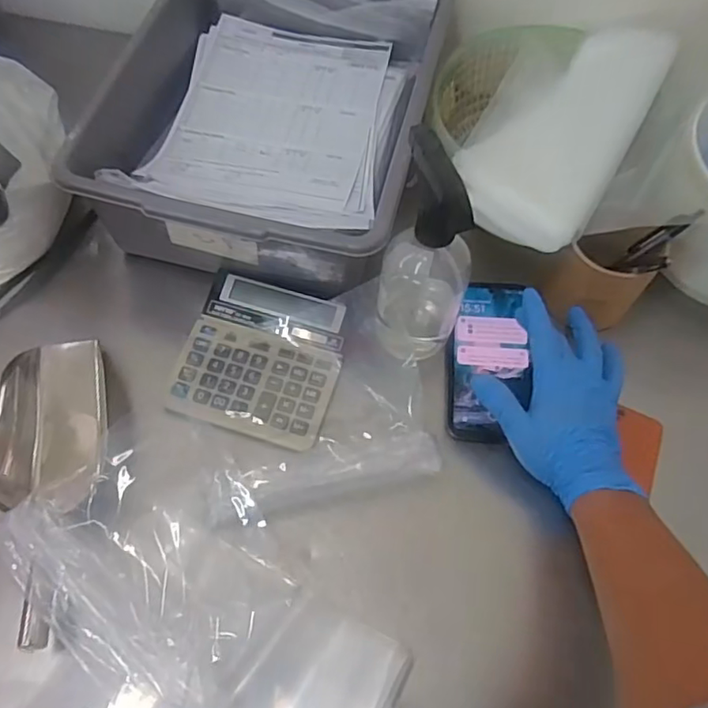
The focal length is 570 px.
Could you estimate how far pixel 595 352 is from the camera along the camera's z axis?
538 mm

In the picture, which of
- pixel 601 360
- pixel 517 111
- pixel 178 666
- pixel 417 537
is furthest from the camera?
pixel 517 111

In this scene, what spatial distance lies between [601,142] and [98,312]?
53.3 centimetres

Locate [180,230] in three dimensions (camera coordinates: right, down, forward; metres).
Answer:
(-0.165, -0.116, 0.541)

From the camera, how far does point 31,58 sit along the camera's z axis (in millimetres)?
887

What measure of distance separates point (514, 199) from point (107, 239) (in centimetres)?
42.2

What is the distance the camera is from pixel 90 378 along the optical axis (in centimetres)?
53.6

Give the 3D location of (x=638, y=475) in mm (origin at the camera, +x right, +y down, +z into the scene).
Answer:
(246, 107, 517)

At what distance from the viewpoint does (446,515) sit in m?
0.485

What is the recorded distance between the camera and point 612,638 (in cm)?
39.4

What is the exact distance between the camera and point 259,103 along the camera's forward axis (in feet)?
2.174

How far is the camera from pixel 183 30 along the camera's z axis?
0.676m

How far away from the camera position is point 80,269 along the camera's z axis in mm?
610

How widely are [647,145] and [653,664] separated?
1.501 feet

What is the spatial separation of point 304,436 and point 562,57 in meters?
0.502

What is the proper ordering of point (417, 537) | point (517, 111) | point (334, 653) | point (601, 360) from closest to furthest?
point (334, 653) → point (417, 537) → point (601, 360) → point (517, 111)

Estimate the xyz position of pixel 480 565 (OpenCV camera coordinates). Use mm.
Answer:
(104, 176, 476)

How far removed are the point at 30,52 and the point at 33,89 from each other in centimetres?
42.5

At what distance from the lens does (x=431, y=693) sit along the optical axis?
1.394 feet

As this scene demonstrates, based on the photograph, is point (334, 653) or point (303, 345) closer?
point (334, 653)

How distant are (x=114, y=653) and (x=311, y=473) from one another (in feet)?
0.652

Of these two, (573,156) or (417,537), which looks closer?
(417,537)
